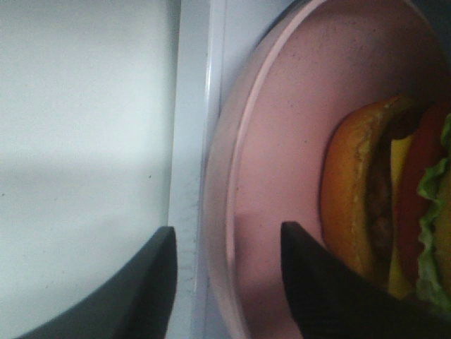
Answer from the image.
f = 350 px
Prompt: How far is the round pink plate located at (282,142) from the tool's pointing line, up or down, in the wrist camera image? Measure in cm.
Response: Up: 1.3 cm.

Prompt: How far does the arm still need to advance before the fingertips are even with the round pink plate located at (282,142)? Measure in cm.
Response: Roughly 7.3 cm.

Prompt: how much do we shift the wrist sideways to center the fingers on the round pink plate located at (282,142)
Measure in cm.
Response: Right: 3.1 cm.

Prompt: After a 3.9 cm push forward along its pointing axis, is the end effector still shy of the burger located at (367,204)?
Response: Yep.

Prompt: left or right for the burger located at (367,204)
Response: Right.

